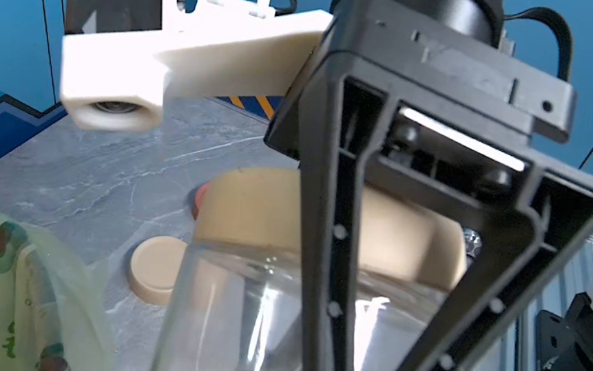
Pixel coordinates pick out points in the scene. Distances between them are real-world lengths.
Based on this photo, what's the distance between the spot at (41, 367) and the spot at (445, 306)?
That's roughly 174 mm.
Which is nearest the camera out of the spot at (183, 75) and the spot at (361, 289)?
The spot at (361, 289) is nearer the lens.
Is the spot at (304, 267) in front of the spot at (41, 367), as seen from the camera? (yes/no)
yes
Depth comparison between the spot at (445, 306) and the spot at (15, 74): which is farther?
That's the spot at (15, 74).
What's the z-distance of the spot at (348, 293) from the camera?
That's 103 mm.
